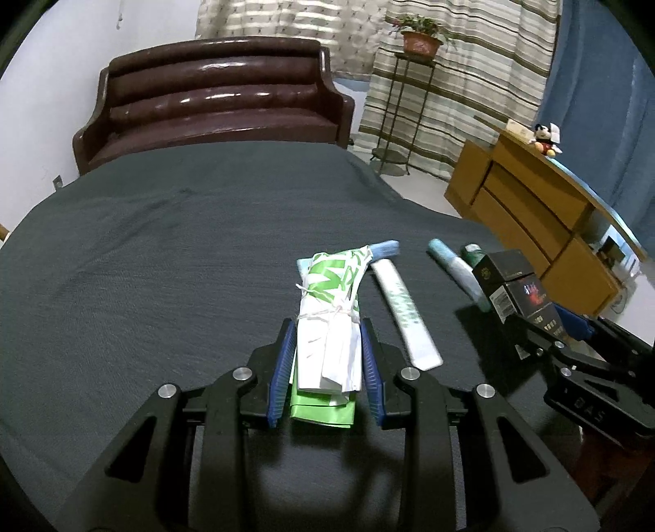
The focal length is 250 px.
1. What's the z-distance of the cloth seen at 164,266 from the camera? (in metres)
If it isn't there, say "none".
0.186 meters
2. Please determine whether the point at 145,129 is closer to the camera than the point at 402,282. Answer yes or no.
no
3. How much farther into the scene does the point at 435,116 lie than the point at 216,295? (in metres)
1.435 meters
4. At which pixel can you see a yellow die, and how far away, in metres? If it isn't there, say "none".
none
